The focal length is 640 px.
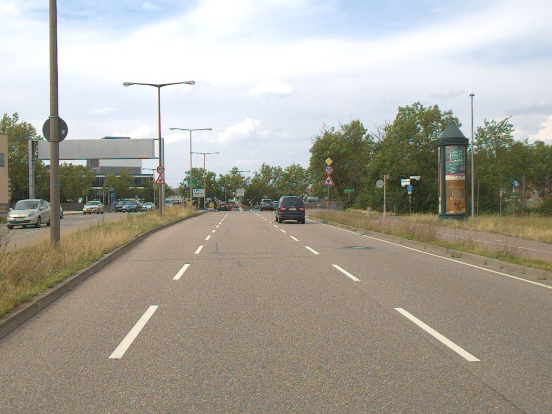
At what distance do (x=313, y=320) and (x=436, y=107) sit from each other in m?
62.1

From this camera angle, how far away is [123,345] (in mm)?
6606

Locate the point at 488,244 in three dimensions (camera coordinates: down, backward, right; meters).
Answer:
(1.13, -20.43, 6.68)

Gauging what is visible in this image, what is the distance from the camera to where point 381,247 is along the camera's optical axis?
2092 cm

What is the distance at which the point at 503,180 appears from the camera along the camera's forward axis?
6134 cm

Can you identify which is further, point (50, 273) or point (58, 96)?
point (58, 96)

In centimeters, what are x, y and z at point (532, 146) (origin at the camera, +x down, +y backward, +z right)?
(-551, -6173, 2427)

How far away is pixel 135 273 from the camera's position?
42.6ft

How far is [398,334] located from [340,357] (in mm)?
1308

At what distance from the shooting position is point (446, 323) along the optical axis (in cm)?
808

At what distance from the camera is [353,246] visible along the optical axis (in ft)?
69.2

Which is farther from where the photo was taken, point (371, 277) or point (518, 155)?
point (518, 155)

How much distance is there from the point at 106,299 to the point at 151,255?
315 inches

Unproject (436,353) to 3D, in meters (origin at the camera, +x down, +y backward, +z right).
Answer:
(1.42, -6.60, 1.63)

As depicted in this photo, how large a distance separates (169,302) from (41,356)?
3405mm

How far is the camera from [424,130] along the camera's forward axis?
200 ft

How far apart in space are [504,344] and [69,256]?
8.54 meters

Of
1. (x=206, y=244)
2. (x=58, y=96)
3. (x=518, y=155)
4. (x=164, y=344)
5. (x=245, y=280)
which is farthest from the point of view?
(x=518, y=155)

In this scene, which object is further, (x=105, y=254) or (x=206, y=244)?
(x=206, y=244)

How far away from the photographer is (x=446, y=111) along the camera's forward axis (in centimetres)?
6325

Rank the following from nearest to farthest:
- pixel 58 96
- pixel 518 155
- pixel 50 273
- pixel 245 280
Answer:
1. pixel 50 273
2. pixel 245 280
3. pixel 58 96
4. pixel 518 155

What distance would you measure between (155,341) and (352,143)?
7037 cm

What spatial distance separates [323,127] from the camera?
78483mm
